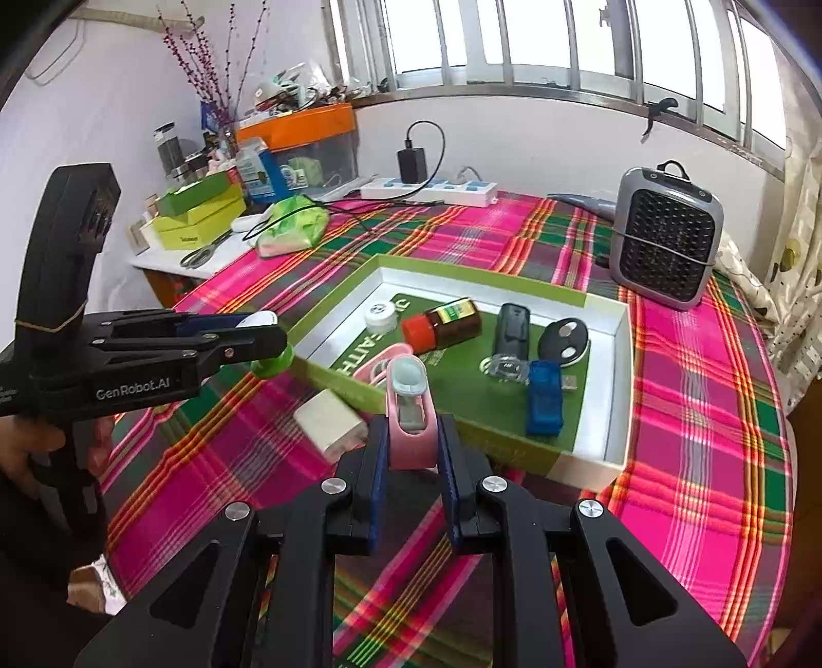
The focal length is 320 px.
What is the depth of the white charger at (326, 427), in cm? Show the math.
Actual size ≈ 3.3 cm
Edges: (310, 441), (351, 408)
Size in pixels = √((351 - 310)² + (441 - 408)²) = 53 px
Depth = focal length × actual size / size in pixels = 320 × 3.3 / 53 = 19.9 cm
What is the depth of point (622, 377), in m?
0.181
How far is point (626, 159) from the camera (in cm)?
43.8
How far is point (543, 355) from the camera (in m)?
0.216
